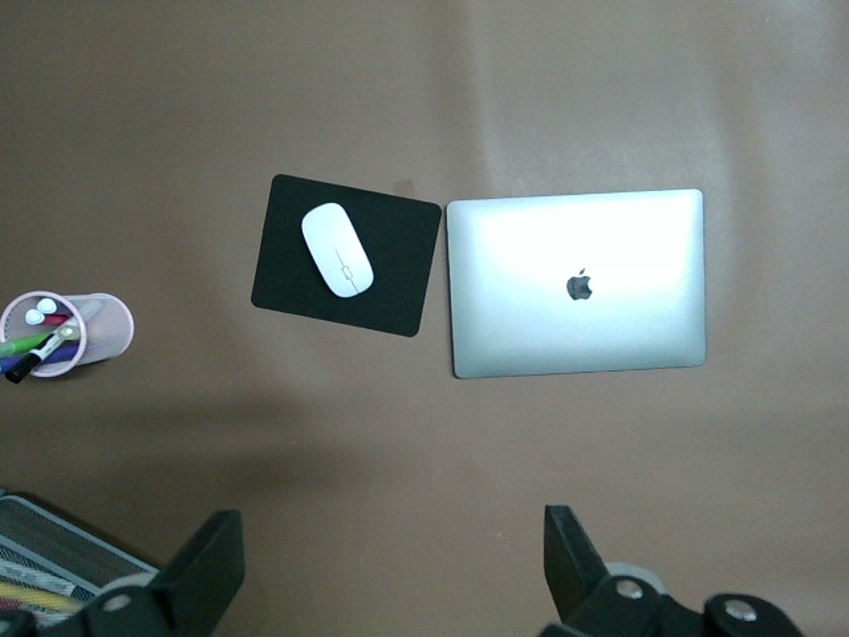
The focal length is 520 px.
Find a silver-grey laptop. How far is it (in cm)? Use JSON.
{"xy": [573, 282], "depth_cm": 61.0}
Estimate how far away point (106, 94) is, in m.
0.610
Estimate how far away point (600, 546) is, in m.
0.639
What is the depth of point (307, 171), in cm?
61.3
